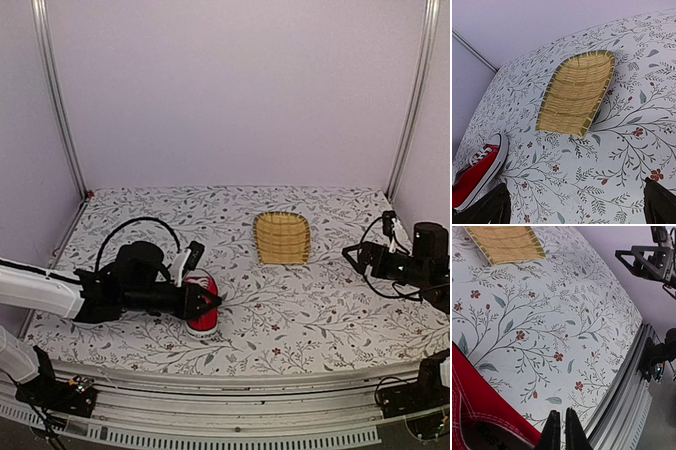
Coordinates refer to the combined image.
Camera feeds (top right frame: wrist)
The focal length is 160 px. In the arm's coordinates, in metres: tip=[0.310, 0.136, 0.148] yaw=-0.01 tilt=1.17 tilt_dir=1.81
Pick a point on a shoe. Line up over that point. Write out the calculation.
Shoe: at (476, 175)
Spot straight below the gripper: (629, 200)
Offset right in the picture ≈ -0.314 m
Offset up in the picture ≈ 0.055 m
Picture right, in the arm's axes = (cos(yaw), sin(yaw)) = (cos(-0.01), sin(-0.01)) = (1.000, -0.010)
Picture up, in the arm's axes = (-sin(yaw), cos(yaw)) = (0.010, 1.000)
Move = offset right × picture right + offset up × picture up = -0.314 × (1.000, -0.010) + 0.055 × (0.010, 1.000) = (-0.313, 0.058) m
New position = tip + move = (0.310, 0.136) + (-0.313, 0.058) = (-0.003, 0.194) m
Length of the move = √((-0.313)² + 0.058²) = 0.318 m
Lined up before the move (within 0.02 m)? 0.318 ≥ 0.02, so no
